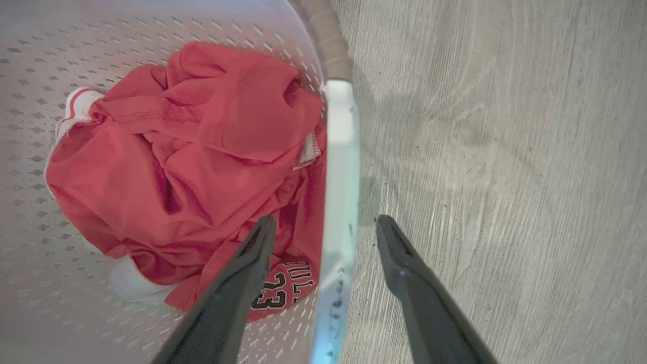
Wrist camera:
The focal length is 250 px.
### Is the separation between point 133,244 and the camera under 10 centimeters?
No.

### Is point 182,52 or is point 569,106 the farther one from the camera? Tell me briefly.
The more distant is point 569,106.

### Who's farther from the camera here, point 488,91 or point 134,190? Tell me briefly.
Point 488,91 is deeper.

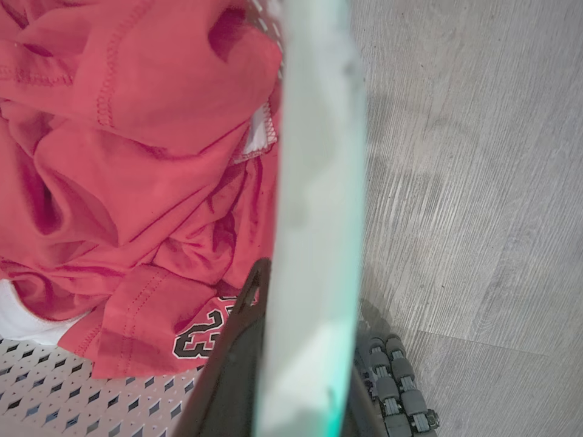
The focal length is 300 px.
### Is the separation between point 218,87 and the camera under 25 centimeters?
Yes.

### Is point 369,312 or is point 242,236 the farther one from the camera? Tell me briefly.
The more distant is point 369,312.

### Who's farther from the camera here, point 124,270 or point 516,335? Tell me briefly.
Point 516,335 is deeper.

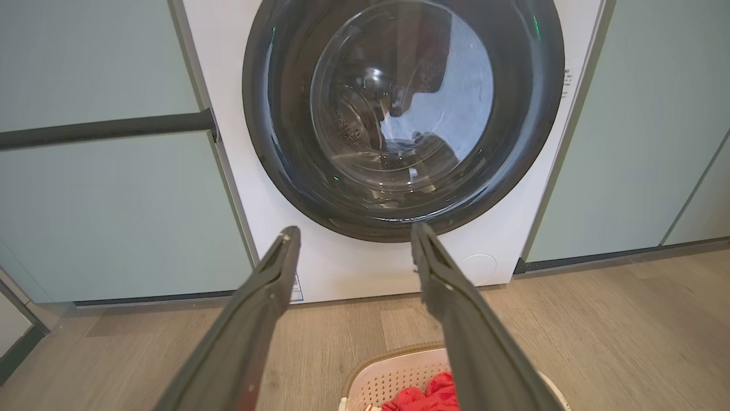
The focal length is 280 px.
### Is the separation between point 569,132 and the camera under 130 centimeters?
Yes.

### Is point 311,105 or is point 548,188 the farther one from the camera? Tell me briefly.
The more distant is point 548,188.

